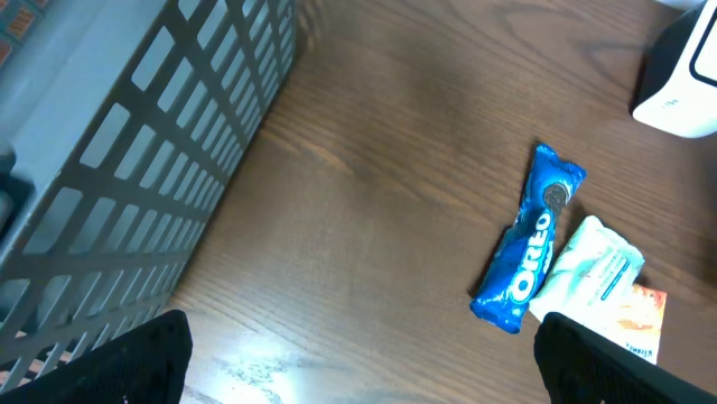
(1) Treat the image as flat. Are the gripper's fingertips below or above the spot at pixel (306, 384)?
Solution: The gripper's fingertips appear above the spot at pixel (306, 384) in the image.
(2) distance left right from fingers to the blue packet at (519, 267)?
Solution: Just about 14.9 cm right.
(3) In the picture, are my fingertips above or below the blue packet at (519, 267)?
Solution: The fingertips appear below the blue packet at (519, 267) in the picture.
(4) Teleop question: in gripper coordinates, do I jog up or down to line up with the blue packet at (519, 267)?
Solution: The gripper should go down.
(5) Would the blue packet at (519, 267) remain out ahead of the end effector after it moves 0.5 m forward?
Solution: no
